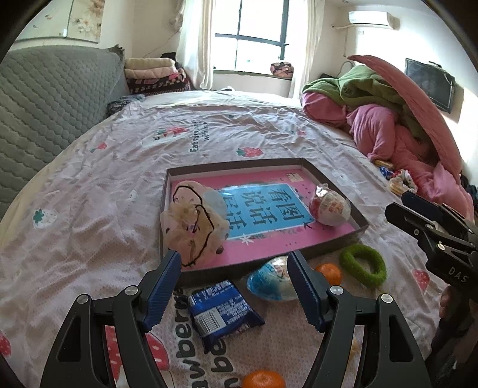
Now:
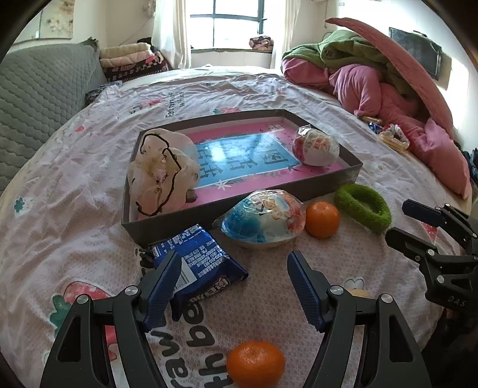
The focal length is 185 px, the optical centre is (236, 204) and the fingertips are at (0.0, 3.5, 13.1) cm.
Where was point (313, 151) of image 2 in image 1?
[327, 213]
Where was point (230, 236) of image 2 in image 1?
[254, 294]
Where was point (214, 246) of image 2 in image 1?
[241, 300]
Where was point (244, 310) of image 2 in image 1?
[258, 347]
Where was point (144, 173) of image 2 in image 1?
[177, 223]
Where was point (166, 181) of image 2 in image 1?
[199, 235]
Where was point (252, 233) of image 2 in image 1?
[272, 293]
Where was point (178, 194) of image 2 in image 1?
[210, 249]
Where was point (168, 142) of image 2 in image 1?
[202, 197]
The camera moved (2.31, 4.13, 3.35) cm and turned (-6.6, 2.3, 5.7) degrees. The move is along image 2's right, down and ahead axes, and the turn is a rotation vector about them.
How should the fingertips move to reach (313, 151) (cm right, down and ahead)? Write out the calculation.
In image 1: (327, 213)
Lens distortion: too large to triangulate
Estimated depth: about 22.0 cm
Right of the camera: about 10.1 cm
Down from the camera: about -7.0 cm
From the fingertips = (right, down, depth) - fingertips = (10.1, -7.0, 22.0) - (0.0, 3.5, 13.1) = (10.1, -10.5, 8.9) cm
Would closing now pinch that exact spot? no
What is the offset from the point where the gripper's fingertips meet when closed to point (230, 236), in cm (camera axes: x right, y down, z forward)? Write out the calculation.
In image 1: (254, 294)
Lens distortion: too large to triangulate
Estimated depth: about 14.2 cm
Right of the camera = (x - centre x) * depth / focal length = (230 - 236) * 14.2 / 185 = -0.5 cm
Down from the camera = (y - centre y) * depth / focal length = (236 - 204) * 14.2 / 185 = 2.5 cm
From the fingertips = (right, down, depth) - fingertips = (-0.5, 2.5, 14.2) - (0.0, 3.5, 13.1) = (-0.5, -1.0, 1.1) cm
Would closing now pinch that exact spot? maybe
